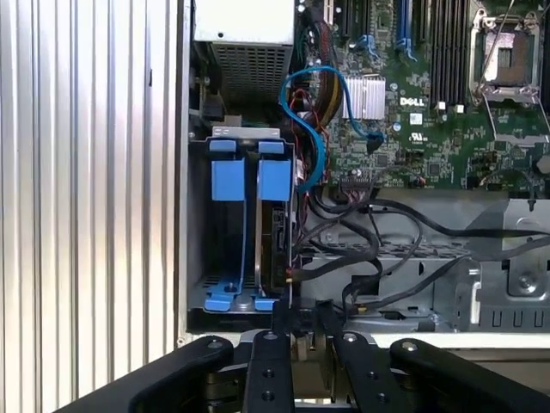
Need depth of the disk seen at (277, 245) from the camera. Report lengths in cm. Relative to the camera, the disk seen at (277, 245) sits at a depth of 23.0 cm.
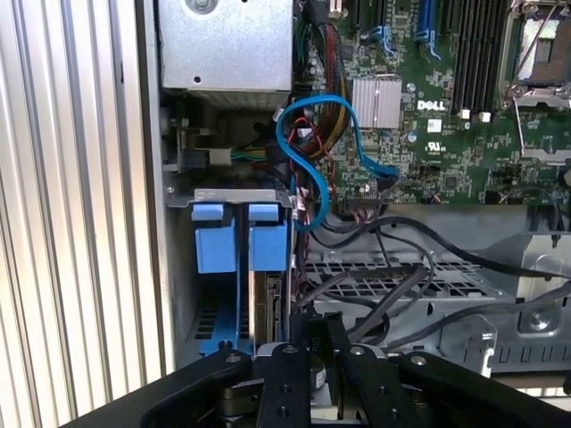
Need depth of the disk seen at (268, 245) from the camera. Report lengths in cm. Relative to the camera, the disk seen at (268, 245) sits at a depth of 19.8 cm.
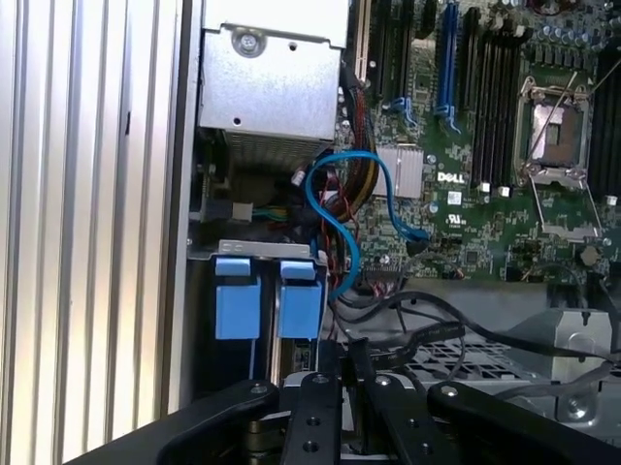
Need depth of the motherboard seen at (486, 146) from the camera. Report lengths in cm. Relative to the camera, the motherboard seen at (486, 146) sits at a depth of 34.7 cm.
